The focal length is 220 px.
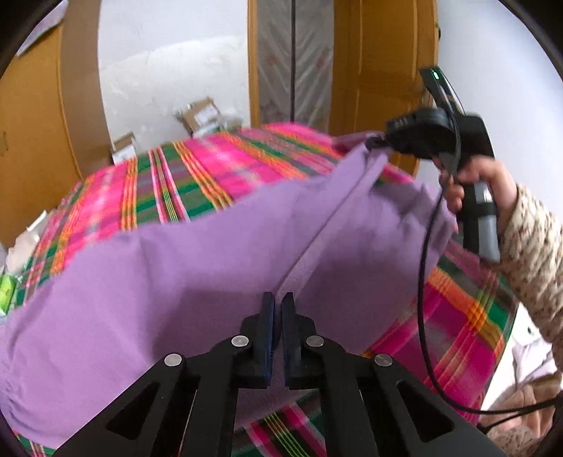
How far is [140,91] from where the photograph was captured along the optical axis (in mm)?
863

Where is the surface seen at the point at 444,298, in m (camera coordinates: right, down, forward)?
(0.163, 0.056, 0.165)

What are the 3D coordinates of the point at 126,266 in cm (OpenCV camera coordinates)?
(-11.1, 1.8, 12.7)

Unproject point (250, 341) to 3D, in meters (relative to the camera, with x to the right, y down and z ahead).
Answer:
(-0.011, 0.037, 0.074)

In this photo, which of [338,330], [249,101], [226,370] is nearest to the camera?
[226,370]

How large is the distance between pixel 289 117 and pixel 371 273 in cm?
189.3

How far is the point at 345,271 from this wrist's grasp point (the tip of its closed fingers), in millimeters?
75

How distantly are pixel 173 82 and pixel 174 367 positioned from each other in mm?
1478

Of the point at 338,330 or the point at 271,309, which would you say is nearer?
the point at 271,309

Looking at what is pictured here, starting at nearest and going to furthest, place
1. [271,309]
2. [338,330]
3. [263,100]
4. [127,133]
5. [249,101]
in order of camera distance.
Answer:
1. [271,309]
2. [338,330]
3. [127,133]
4. [249,101]
5. [263,100]

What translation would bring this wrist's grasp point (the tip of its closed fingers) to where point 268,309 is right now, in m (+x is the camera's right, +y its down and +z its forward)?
(-0.005, -0.004, -0.035)

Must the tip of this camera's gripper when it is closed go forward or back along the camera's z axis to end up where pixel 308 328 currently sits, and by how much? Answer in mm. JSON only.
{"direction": "back", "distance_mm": 47}

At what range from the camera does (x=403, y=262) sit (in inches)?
7.35

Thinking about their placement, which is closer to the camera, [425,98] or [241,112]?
[425,98]

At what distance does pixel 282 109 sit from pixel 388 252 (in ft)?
5.992

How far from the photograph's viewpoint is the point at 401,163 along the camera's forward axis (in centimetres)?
120.0

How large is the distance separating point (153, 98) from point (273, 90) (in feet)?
3.177

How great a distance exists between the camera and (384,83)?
104.5 centimetres

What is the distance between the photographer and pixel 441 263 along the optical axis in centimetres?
20.0

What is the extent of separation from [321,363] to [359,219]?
0.649 feet

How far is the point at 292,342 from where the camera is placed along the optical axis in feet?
0.248

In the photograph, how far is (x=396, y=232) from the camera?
0.221 m

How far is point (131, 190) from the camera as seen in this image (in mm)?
336

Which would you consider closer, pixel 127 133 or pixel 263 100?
pixel 127 133

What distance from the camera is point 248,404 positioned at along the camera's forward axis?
106 mm

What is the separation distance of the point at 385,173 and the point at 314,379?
409mm

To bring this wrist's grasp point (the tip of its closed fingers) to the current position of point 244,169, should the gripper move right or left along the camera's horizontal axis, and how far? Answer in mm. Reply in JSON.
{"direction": "left", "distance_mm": 63}
